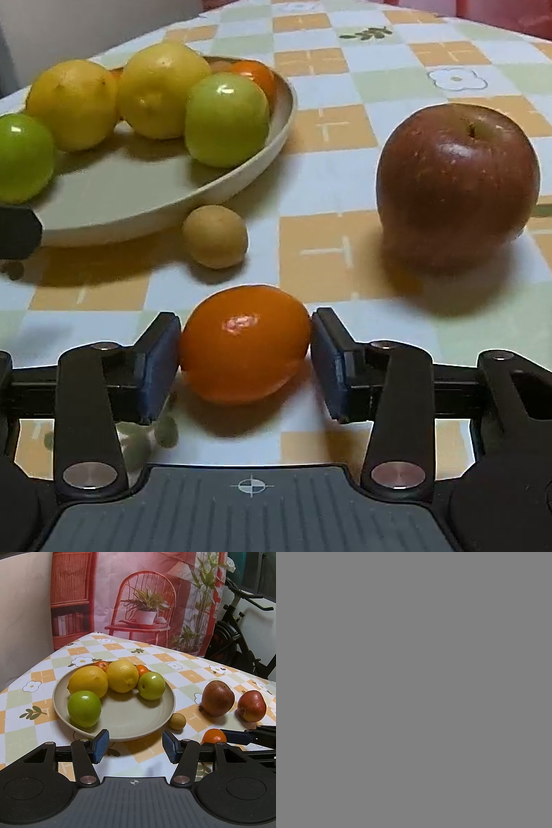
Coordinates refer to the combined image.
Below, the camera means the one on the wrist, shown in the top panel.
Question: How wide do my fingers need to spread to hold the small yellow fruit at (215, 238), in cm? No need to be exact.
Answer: My estimate is 3 centimeters.

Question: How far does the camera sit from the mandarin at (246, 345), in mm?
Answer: The camera is 129 millimeters from the mandarin at (246, 345).

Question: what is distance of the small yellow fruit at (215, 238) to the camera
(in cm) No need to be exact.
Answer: Estimated at 21 centimeters.

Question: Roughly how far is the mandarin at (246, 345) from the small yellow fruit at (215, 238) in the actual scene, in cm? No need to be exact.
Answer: Close to 8 centimeters.

